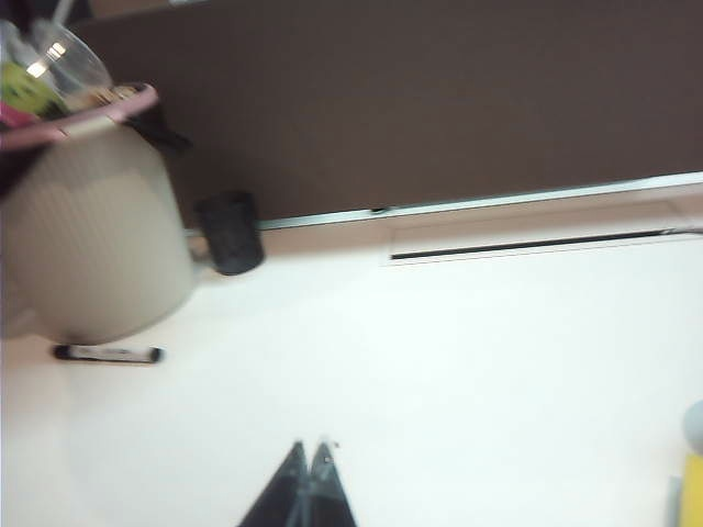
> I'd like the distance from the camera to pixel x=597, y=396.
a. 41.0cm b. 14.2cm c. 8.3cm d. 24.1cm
a. 41.0cm
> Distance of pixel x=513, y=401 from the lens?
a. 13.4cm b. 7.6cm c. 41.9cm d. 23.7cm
c. 41.9cm
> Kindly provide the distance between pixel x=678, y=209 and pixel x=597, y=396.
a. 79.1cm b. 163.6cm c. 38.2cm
c. 38.2cm
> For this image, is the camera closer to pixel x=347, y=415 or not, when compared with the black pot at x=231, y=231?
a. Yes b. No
a. Yes
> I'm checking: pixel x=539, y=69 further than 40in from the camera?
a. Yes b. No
b. No
